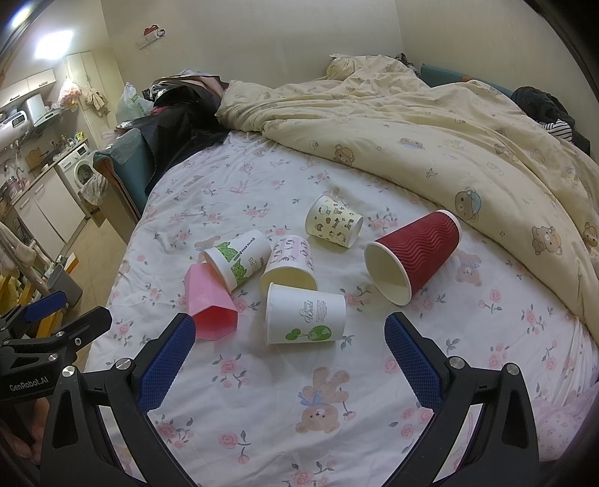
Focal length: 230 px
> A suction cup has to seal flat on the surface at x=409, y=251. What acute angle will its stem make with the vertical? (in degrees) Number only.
17
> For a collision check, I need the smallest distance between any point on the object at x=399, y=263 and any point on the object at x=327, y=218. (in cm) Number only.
4.2
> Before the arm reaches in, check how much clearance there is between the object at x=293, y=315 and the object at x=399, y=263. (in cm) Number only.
6.1
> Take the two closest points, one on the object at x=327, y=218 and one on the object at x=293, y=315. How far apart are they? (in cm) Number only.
10.2
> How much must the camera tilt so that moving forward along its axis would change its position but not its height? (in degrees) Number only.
45
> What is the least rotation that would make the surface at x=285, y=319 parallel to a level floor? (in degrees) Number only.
40
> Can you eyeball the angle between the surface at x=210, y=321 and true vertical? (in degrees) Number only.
3
